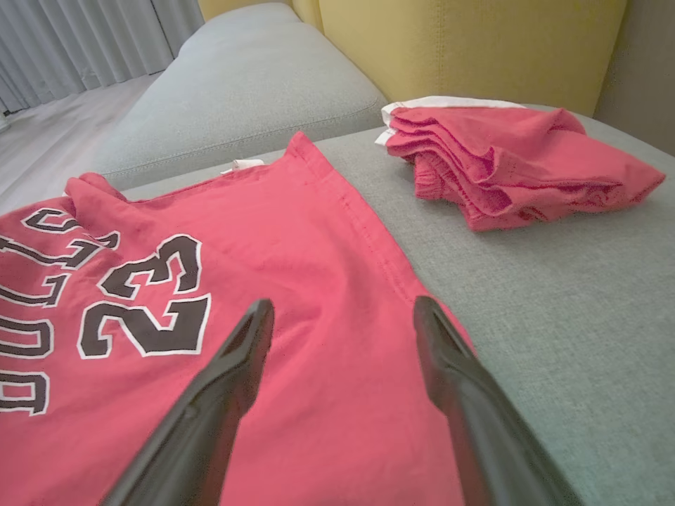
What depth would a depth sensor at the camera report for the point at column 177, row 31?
Close to 317 cm.
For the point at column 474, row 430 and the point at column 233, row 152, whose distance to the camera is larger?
Looks like the point at column 233, row 152.
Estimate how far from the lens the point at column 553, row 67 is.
Approximately 52 cm.
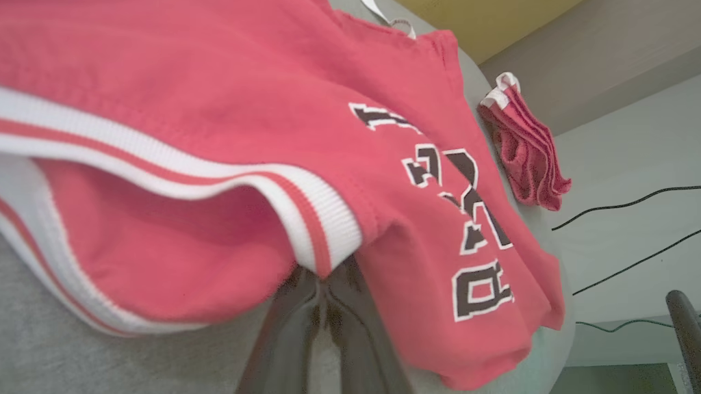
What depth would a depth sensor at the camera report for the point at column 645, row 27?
Close to 64 cm.
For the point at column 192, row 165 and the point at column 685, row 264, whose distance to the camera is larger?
Looks like the point at column 685, row 264.
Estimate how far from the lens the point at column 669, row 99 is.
Approximately 78 cm.
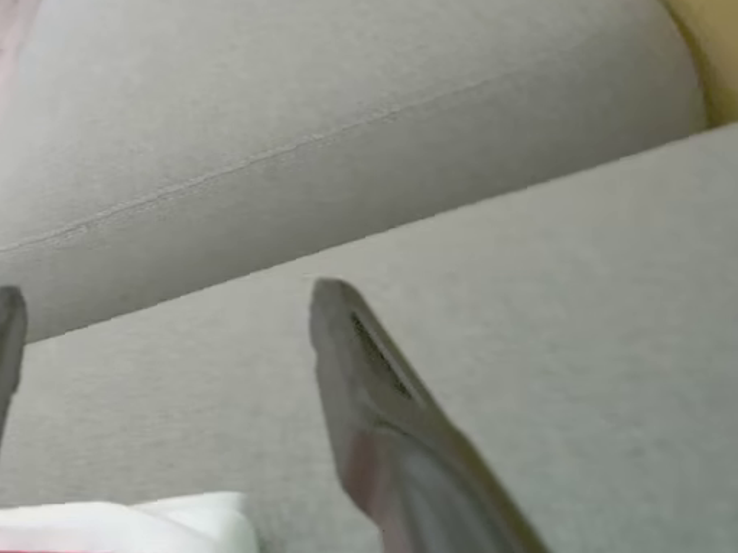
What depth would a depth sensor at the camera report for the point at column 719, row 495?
Close to 23 cm.
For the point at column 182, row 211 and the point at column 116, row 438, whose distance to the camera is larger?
Looks like the point at column 182, row 211.
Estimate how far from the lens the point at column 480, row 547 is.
Approximately 7 cm.
